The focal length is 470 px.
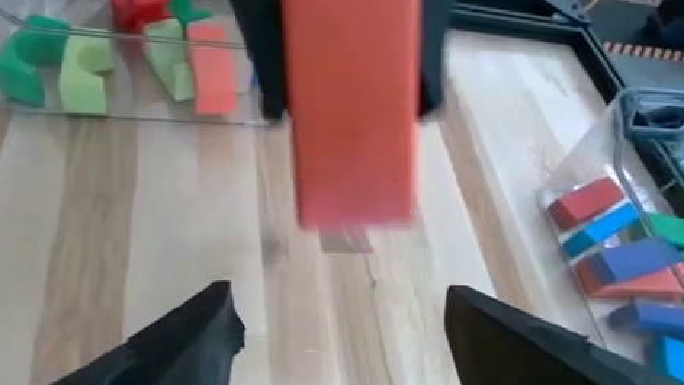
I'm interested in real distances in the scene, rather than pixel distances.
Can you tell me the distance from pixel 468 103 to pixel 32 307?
415mm

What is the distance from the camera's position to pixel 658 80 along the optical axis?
8.479ft

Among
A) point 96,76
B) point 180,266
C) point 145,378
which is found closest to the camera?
point 145,378

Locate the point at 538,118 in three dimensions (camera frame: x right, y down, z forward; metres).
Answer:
(0.201, -0.075, 0.509)

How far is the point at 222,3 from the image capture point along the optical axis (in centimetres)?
46.5

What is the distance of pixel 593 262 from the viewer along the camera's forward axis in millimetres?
378

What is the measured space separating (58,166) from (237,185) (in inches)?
4.93

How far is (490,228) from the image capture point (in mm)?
399

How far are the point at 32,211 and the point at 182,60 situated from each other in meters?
0.16

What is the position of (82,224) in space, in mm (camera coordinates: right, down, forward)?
(-171, 21, 295)

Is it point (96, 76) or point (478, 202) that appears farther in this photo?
point (478, 202)

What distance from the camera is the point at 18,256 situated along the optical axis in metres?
0.27

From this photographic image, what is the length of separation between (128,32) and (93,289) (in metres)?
0.23

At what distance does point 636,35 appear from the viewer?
2799mm

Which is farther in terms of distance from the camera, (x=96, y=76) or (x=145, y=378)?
(x=96, y=76)

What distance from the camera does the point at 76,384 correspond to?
0.187 ft

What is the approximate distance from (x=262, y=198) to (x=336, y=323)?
0.352 feet

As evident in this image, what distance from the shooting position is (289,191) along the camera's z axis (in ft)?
1.19

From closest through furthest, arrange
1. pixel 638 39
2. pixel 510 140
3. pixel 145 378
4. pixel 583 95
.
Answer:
1. pixel 145 378
2. pixel 510 140
3. pixel 583 95
4. pixel 638 39

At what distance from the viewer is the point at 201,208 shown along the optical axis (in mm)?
329

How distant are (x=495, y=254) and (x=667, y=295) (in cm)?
13.4

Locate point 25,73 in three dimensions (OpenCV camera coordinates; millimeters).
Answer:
(-222, -84, 316)

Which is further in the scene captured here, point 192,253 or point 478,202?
point 478,202
